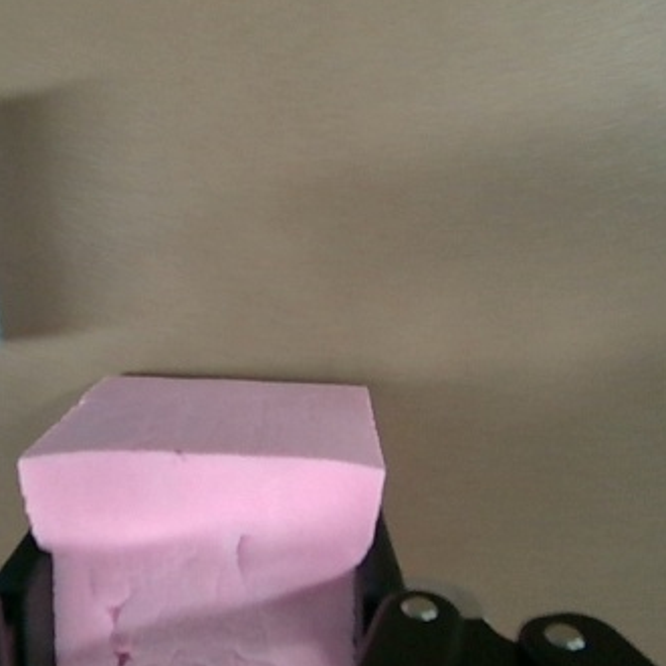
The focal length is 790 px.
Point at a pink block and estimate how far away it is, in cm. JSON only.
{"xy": [202, 513], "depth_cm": 12.9}
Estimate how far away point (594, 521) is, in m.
0.191
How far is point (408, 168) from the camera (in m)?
0.188
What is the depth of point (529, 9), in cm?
18.4
